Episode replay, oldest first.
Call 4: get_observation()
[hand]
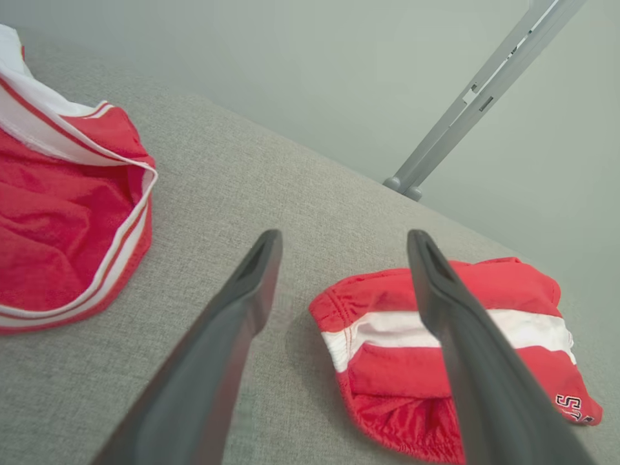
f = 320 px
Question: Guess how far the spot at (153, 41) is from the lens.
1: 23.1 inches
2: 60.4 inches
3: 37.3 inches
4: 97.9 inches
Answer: 1

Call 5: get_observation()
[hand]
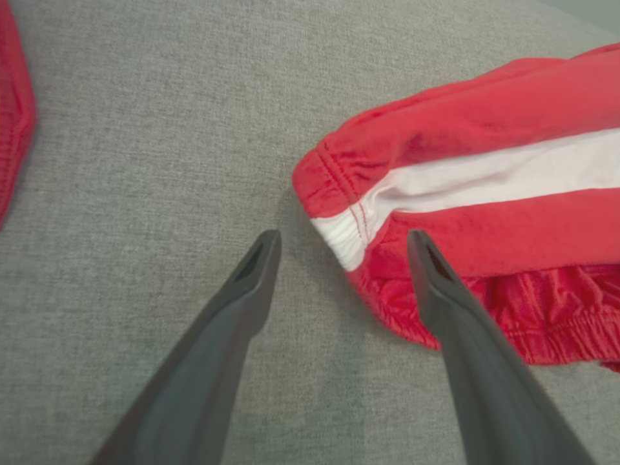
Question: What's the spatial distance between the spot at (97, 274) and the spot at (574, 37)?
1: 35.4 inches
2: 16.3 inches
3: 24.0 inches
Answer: 2

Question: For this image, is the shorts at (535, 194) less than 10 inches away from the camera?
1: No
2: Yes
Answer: 2

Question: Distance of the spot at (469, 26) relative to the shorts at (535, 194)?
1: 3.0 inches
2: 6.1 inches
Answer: 2

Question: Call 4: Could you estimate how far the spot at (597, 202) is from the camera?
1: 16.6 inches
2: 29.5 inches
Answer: 2

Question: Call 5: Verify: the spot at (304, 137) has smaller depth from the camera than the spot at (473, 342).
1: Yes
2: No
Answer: 2

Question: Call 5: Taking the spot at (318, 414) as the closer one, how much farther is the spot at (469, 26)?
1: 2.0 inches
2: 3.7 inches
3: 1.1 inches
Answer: 2

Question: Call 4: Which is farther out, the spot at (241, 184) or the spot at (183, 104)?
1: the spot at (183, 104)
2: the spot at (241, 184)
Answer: 1

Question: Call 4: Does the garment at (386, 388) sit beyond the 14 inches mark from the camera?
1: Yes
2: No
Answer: 2

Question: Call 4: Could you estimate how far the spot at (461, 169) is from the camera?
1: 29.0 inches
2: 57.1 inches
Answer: 1

